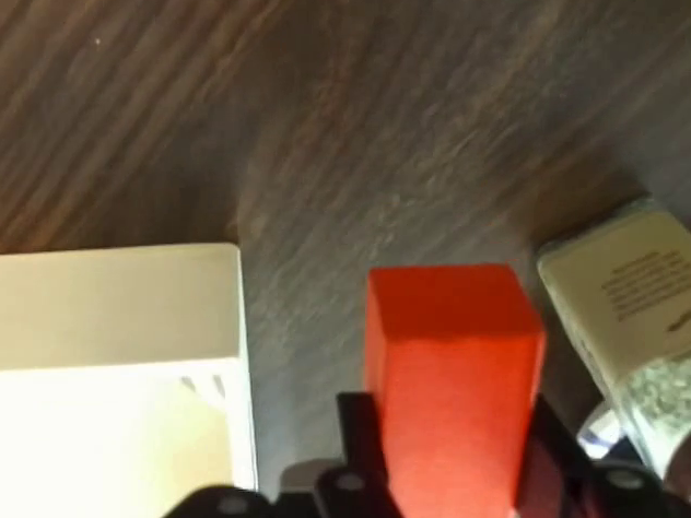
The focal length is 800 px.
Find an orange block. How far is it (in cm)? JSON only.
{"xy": [454, 383], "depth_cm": 14.4}
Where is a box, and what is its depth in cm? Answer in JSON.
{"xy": [32, 312], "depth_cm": 22.3}
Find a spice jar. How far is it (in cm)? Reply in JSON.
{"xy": [688, 328], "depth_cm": 20.7}
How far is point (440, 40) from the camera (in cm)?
22.0
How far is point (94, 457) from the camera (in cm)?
29.8
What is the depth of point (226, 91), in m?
0.223
